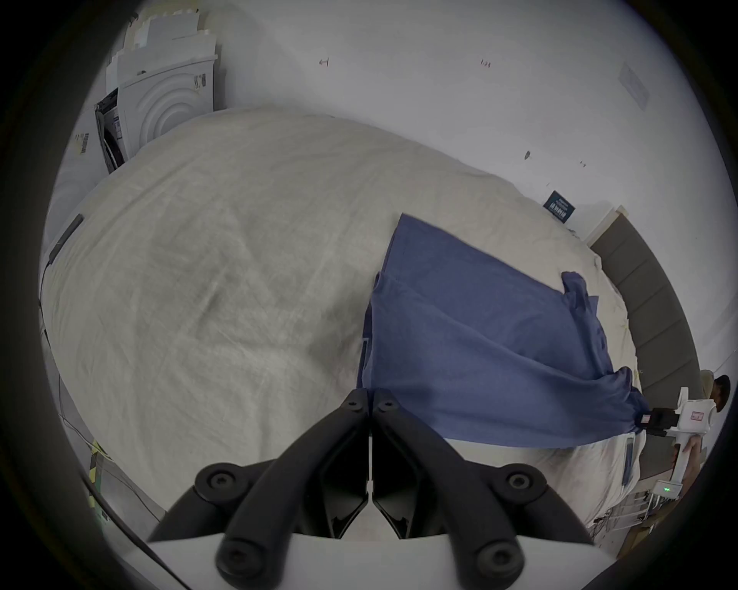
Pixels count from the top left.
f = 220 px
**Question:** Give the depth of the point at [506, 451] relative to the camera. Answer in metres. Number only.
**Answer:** 0.196

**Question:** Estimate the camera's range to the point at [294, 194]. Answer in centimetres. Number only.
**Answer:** 33.1

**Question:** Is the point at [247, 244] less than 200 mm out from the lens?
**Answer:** no

